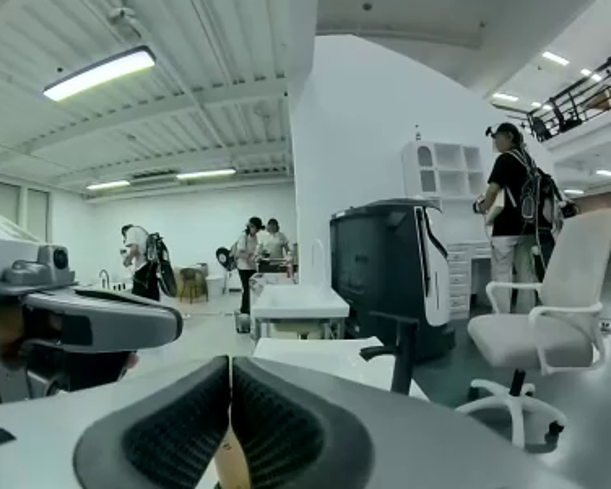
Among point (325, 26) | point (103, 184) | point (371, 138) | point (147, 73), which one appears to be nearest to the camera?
point (147, 73)

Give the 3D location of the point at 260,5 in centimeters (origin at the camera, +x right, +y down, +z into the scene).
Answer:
(-21.1, -188.8, 146.3)

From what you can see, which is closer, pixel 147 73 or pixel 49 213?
pixel 147 73

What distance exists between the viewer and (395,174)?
10.306 feet

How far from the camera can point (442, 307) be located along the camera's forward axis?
5.561ft

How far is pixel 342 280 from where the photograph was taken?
6.207ft

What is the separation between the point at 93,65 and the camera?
1213 millimetres

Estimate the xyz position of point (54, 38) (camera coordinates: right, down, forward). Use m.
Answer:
(-1.932, -1.791, 0.939)

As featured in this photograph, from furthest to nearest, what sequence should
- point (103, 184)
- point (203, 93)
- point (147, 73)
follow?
point (103, 184) > point (203, 93) > point (147, 73)

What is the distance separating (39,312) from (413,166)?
3.417m

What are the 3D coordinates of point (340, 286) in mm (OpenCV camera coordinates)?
(267, 316, 1903)

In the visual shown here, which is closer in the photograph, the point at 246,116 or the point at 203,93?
the point at 203,93

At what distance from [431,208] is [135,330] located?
1892 mm

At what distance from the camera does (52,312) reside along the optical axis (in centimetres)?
10.2

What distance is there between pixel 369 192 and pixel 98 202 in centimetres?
500.1

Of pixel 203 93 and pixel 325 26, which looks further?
pixel 325 26

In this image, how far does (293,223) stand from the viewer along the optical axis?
15.343ft

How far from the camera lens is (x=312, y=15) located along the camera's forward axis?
141.8 cm

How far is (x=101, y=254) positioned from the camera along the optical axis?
12.539ft

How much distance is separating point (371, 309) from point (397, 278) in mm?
253

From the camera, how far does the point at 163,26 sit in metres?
1.388

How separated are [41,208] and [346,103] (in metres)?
6.062

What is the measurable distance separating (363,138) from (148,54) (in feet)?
8.497
